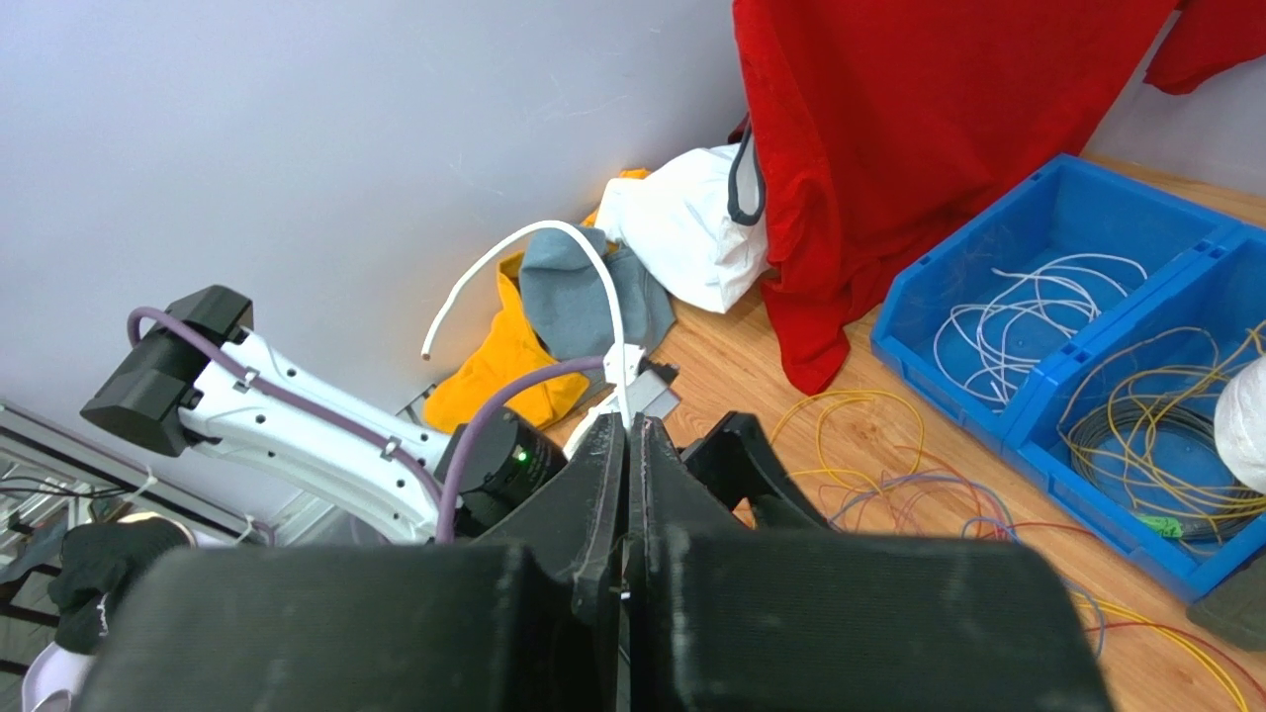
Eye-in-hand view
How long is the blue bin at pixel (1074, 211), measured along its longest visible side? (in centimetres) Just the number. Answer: 25.4
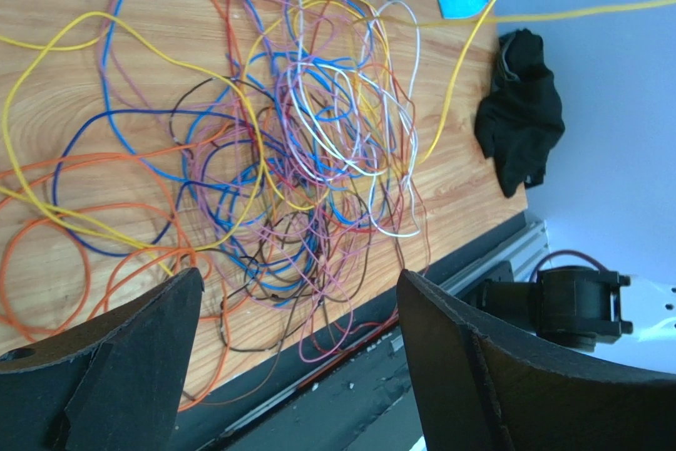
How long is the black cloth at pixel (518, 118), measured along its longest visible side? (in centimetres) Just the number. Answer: 22.3
